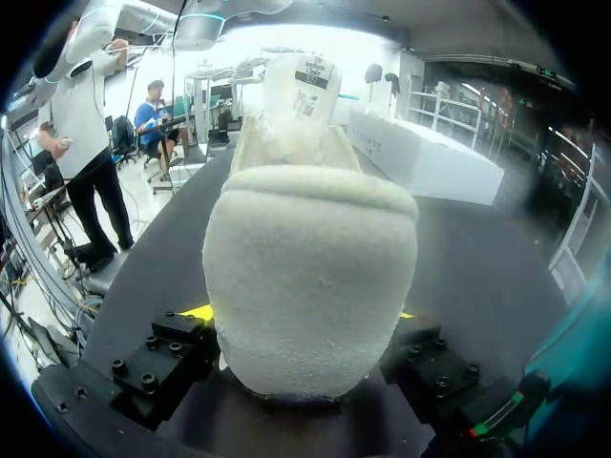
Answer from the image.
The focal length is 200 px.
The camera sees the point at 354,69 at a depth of 3.1m.
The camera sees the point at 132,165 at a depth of 2.8m.
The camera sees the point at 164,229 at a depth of 0.2m.
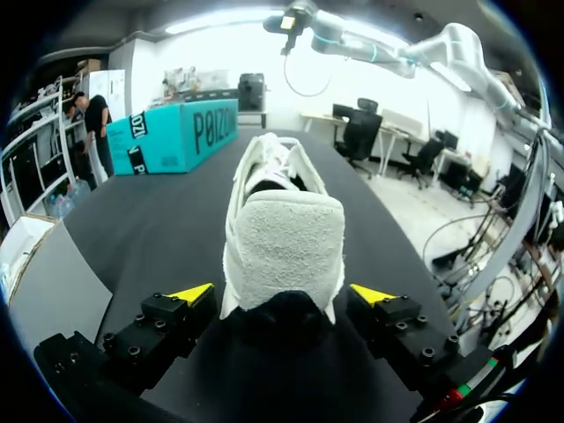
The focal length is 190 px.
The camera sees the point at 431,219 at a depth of 1.7m.
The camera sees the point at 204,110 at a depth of 0.4m.
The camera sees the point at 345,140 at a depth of 2.1m.
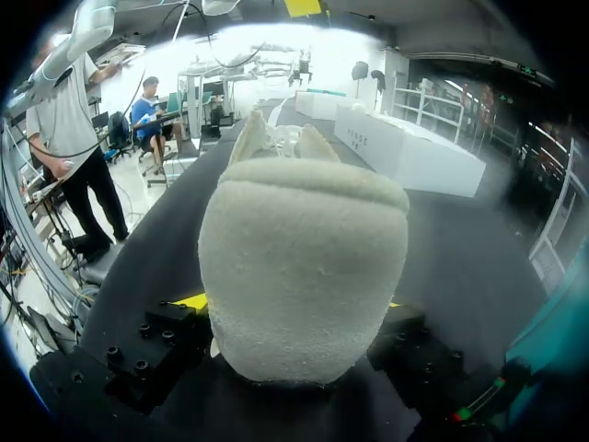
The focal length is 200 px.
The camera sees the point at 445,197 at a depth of 0.3m.
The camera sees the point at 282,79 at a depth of 3.1m.
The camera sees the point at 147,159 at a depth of 2.6m.
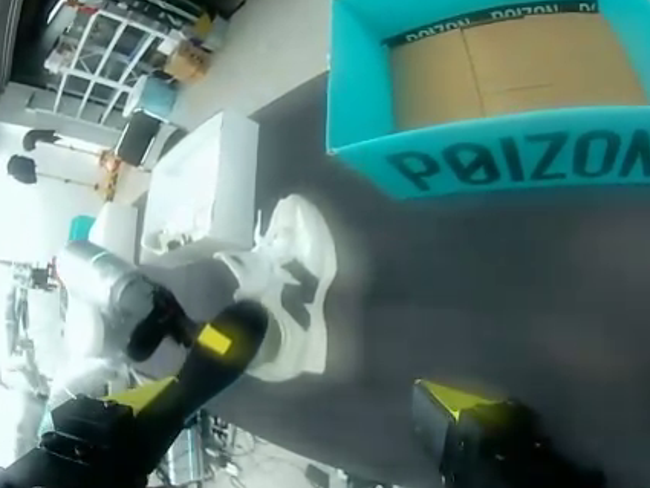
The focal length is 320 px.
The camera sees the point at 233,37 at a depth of 2.6m.
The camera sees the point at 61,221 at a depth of 3.2m.
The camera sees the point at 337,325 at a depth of 0.5m.
